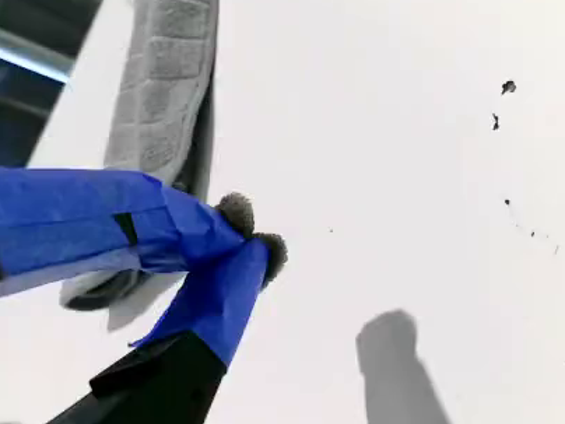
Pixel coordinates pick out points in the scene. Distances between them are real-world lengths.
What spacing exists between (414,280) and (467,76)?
52 millimetres

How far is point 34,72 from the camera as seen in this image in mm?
2589

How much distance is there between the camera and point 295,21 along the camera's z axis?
25.1cm

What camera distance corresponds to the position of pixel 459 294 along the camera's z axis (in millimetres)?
138

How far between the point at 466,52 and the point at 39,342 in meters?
0.349

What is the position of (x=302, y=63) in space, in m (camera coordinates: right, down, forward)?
(0.008, -0.055, 0.233)

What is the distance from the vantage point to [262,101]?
254 millimetres

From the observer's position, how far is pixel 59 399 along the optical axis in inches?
13.56

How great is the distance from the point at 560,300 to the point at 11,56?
108.72 inches

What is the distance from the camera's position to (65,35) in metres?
2.704

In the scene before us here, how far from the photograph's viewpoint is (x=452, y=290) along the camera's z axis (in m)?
0.140

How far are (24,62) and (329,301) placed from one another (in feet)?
8.830

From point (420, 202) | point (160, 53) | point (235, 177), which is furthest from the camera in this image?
point (160, 53)

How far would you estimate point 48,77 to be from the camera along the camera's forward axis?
2.605m

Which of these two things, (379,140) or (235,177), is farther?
(235,177)

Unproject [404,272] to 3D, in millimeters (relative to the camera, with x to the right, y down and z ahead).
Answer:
(30, 15, 154)

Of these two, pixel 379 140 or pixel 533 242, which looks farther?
pixel 379 140

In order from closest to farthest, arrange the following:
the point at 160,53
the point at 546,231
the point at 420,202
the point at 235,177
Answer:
the point at 546,231
the point at 420,202
the point at 235,177
the point at 160,53

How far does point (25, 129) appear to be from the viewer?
2490 mm

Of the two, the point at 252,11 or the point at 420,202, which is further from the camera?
the point at 252,11

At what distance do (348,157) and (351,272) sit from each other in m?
0.037

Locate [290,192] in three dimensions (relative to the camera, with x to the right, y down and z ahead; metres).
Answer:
(0.003, -0.007, 0.212)

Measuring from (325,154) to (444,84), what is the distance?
5.0 cm
